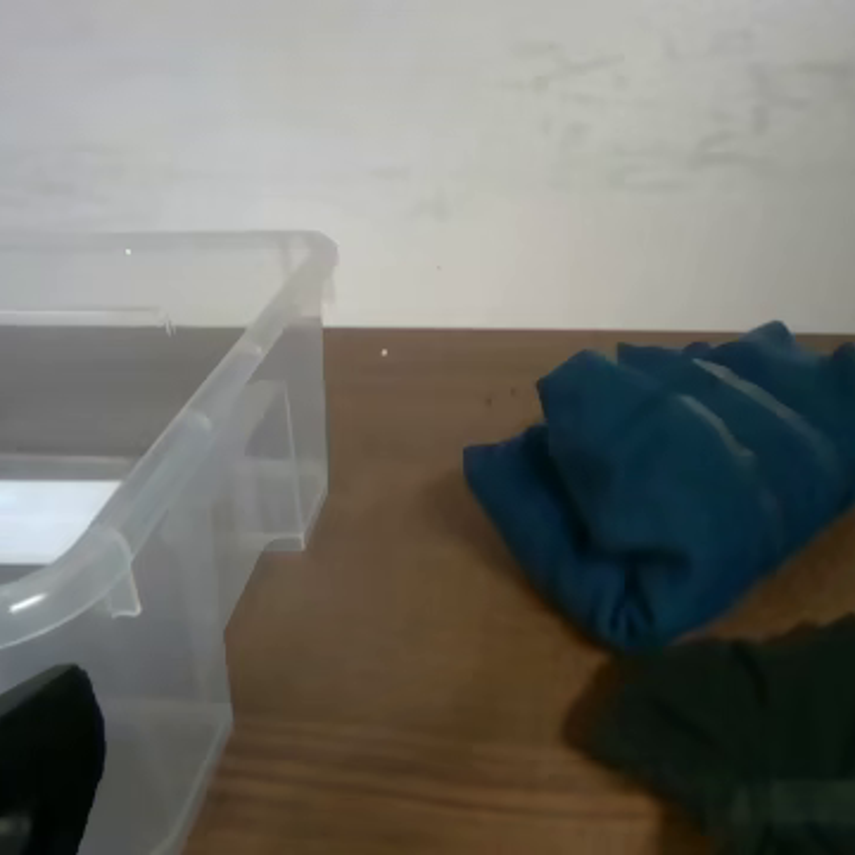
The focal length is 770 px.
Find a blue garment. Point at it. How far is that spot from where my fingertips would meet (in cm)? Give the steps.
Where the fingertips would meet: pixel (464, 707), depth ~ 9.5 cm
Blue garment: pixel (701, 452), depth ~ 30.4 cm
Ahead = object depth - fingertip depth = 30.4 - 9.5 = 20.9 cm
Right of the fingertips ~ 9.3 cm
Down from the fingertips ~ -2.4 cm
Total distance = sqrt(ahead**2 + right**2 + down**2) = sqrt(20.9**2 + 9.3**2 + (-2.4)**2) = 23.0 cm
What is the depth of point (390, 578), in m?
0.367
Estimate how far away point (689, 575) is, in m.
0.289
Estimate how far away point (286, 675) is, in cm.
31.5
